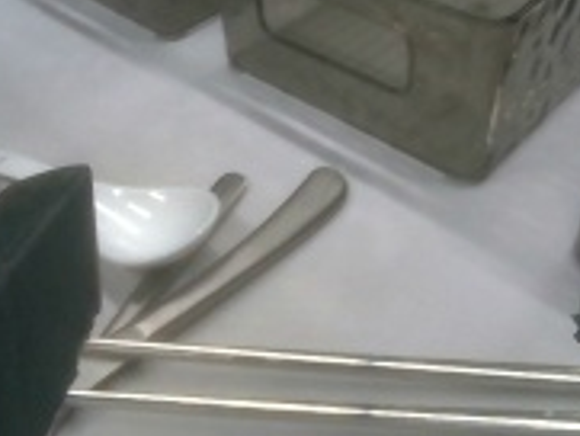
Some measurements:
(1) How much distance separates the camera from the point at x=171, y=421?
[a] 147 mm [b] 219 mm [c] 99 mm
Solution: b
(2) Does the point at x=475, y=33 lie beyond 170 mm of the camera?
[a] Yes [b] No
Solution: a
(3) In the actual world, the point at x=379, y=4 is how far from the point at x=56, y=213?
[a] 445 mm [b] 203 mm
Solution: b
